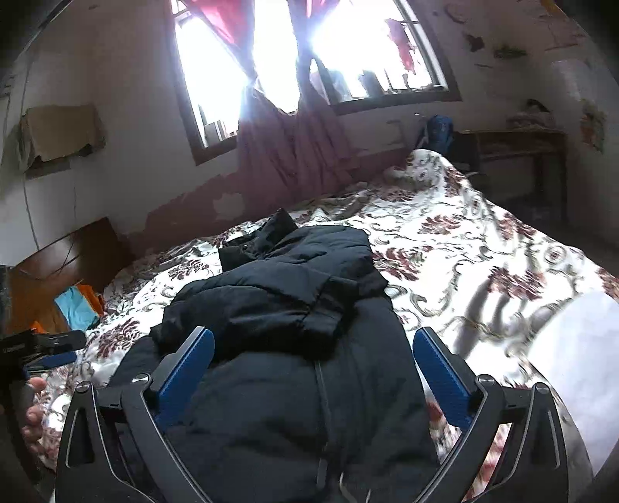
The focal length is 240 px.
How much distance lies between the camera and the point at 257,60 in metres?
1.06

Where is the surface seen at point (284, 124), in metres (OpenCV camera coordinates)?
(-0.140, -0.754, 1.157)

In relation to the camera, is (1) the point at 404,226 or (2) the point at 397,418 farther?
(1) the point at 404,226

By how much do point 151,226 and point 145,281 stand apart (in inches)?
20.58

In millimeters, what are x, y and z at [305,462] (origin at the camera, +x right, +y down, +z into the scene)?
(-3, 165, 141)

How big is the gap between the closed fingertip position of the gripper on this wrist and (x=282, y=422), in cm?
11.5

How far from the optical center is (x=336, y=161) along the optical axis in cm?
119.9

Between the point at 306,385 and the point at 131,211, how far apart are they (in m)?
1.78

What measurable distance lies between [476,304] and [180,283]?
0.76m

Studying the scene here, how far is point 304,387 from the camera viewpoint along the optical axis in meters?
0.20

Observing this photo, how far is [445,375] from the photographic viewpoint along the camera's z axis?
0.07 meters

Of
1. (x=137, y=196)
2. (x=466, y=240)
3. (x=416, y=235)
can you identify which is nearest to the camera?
(x=466, y=240)

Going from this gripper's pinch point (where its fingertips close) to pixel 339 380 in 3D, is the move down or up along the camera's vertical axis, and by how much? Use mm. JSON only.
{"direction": "down", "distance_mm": 82}

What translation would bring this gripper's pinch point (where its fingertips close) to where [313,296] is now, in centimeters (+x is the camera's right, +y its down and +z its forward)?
(0.4, 1.0, 17.3)

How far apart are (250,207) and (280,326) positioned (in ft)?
3.93

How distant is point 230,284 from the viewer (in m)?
0.36

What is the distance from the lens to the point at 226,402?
186mm

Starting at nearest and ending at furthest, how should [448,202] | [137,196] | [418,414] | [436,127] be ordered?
[418,414]
[448,202]
[436,127]
[137,196]

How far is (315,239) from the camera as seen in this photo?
1.643 ft

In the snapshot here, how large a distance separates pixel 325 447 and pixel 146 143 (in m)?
1.80

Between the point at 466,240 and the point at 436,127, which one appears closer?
the point at 466,240

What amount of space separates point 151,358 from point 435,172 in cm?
115.4

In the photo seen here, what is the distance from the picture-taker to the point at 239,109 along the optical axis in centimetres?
113.4

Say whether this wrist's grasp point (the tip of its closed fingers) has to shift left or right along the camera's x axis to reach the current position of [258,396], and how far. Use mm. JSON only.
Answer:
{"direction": "left", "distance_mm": 48}

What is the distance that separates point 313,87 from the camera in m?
1.09

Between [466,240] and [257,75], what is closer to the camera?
[466,240]

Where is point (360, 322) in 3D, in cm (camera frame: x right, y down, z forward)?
(6.3, 7.6, 28.2)
